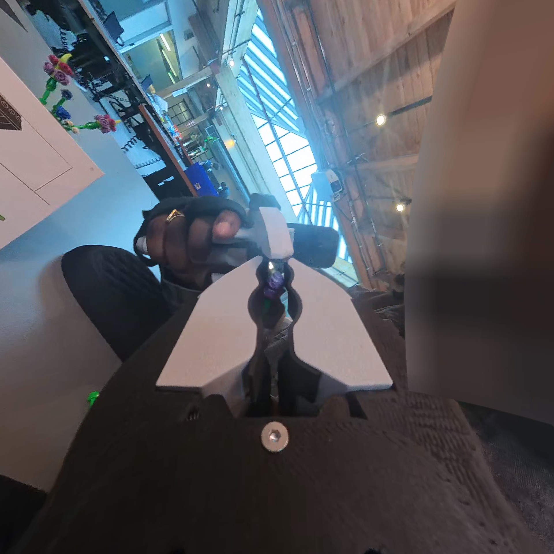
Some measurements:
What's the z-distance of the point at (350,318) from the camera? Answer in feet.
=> 0.3 ft
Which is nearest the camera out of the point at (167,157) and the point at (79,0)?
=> the point at (167,157)
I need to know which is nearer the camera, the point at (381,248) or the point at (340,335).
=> the point at (340,335)
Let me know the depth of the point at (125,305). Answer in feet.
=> 0.7 ft
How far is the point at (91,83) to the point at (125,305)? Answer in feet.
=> 16.6 ft
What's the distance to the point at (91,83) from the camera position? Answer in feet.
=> 11.3 ft
